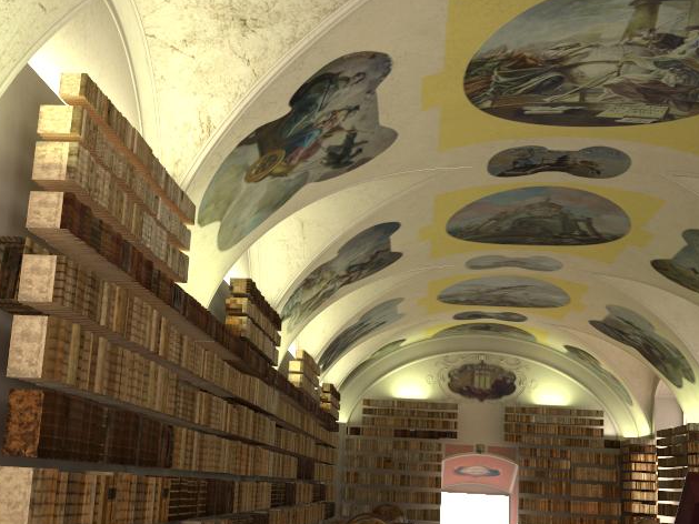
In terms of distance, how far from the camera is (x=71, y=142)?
24.4 ft

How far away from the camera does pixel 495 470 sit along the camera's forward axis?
3657 cm

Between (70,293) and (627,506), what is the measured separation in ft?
97.6

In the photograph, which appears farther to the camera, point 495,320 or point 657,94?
point 495,320

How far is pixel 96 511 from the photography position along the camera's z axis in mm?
8122

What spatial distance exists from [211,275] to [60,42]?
19.6 feet

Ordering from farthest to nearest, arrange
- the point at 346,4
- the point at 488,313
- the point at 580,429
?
the point at 580,429 → the point at 488,313 → the point at 346,4

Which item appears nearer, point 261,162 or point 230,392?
point 261,162

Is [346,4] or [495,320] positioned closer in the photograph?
[346,4]

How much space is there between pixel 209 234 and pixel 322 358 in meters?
15.0

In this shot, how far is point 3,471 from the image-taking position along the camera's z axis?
6.92 metres

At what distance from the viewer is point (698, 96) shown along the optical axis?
1404 centimetres

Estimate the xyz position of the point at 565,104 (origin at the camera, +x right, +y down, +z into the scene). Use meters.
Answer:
(3.21, -2.34, 14.89)

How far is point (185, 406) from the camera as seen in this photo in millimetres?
11213

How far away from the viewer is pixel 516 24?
12.2 metres

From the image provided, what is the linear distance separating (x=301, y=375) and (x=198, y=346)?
36.4ft

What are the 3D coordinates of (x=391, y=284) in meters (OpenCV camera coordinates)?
(1.09, 0.59, 25.69)

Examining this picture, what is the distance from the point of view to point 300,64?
11.3 metres

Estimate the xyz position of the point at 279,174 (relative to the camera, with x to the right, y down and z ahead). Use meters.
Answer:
(-0.99, -1.23, 13.87)

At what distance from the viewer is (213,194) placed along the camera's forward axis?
41.1 ft

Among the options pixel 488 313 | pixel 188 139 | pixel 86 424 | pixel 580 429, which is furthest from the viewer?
pixel 580 429

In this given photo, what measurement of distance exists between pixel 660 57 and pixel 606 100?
1.61m

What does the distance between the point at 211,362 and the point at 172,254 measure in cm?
262
